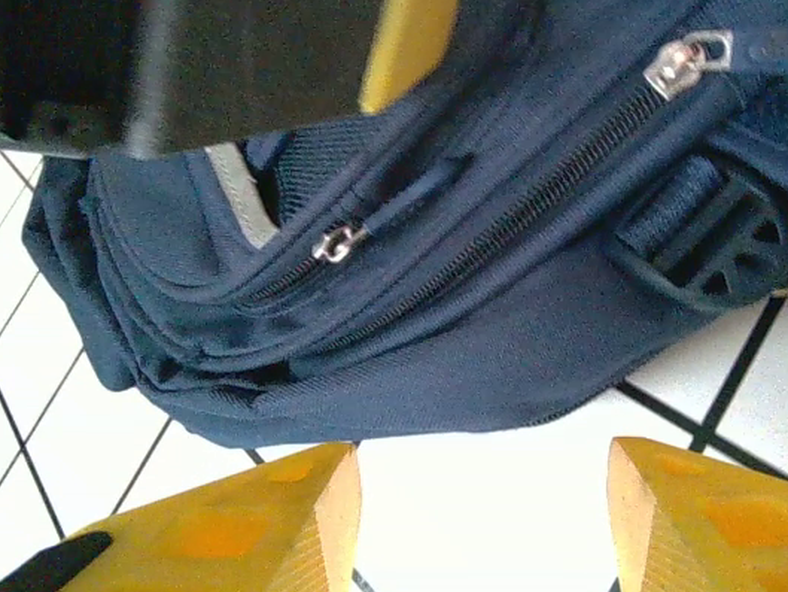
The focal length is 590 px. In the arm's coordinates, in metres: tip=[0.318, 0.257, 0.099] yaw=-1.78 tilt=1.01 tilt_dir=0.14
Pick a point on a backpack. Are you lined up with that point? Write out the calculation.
Backpack: at (684, 127)
Where the gripper would land if lowered straight down: (631, 500)
Error right in the picture: about 0.038 m
Error up in the picture: about 0.073 m
Picture right, in the arm's axes = (cos(yaw), sin(yaw)) = (cos(-1.78), sin(-1.78)) = (-0.208, -0.978)
Picture up, in the arm's axes = (-sin(yaw), cos(yaw)) = (0.978, -0.208)
Move = error right * picture right + error up * picture up = 0.038 * (-0.208, -0.978) + 0.073 * (0.978, -0.208) = (0.063, -0.052) m
Goal = tip + move = (0.318, 0.257) + (0.063, -0.052) = (0.381, 0.205) m
Distance to move = sqrt(0.063^2 + (-0.052)^2) = 0.082 m
Lined up (within 0.02 m)? 0.082 >= 0.02, so no
